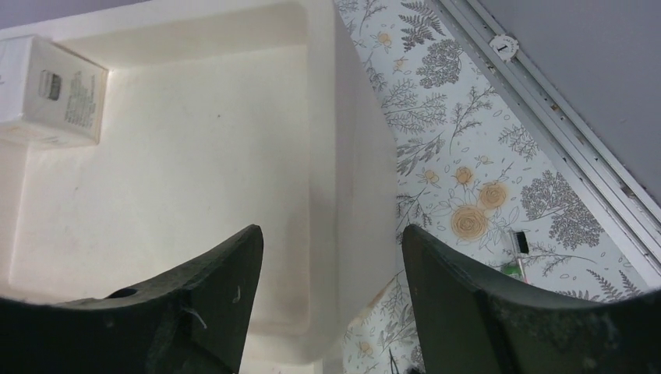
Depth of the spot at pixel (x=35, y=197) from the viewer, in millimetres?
242 millimetres, roughly.
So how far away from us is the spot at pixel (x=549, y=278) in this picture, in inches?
Looks like 14.1 inches.
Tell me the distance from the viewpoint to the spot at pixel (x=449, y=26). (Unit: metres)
0.434 metres.
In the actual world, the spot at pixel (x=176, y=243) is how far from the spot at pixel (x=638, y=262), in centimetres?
approx 43.0 centimetres
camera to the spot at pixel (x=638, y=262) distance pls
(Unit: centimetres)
The depth is 33.9 centimetres.
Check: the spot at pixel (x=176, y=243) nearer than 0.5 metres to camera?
yes
